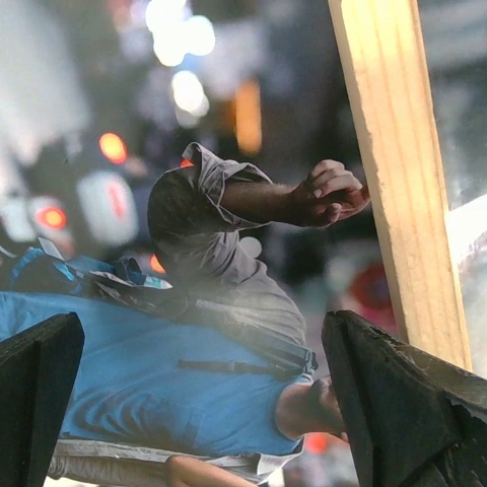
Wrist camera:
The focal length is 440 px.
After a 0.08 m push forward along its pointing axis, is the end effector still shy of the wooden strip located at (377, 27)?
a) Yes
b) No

b) No

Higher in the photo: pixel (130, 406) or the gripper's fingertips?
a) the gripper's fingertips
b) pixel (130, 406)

a) the gripper's fingertips

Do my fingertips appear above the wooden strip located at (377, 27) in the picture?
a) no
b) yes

a) no

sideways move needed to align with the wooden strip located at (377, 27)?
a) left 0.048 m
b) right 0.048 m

b) right 0.048 m

